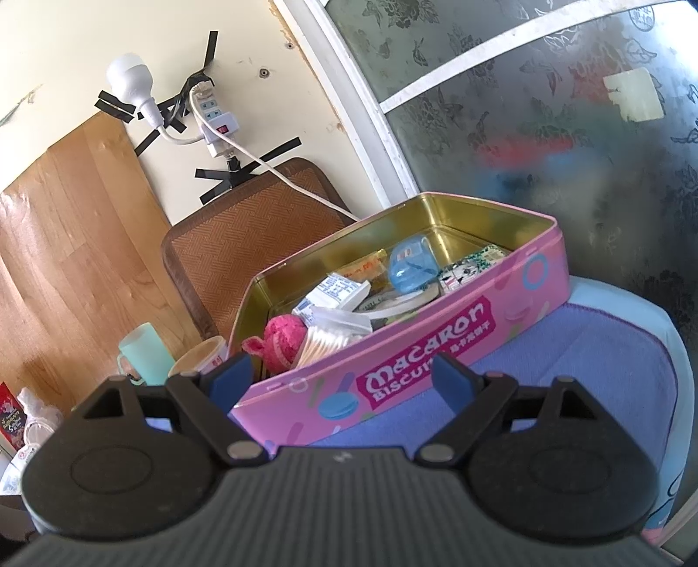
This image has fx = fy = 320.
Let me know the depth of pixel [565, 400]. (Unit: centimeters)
7.2 centimeters
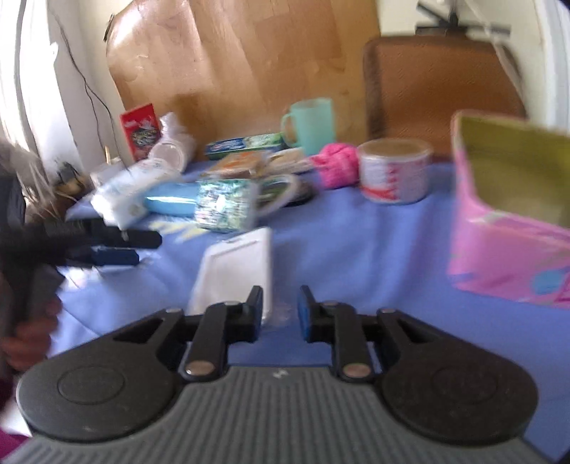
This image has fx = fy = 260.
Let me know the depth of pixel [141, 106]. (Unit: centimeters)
53.2 centimeters
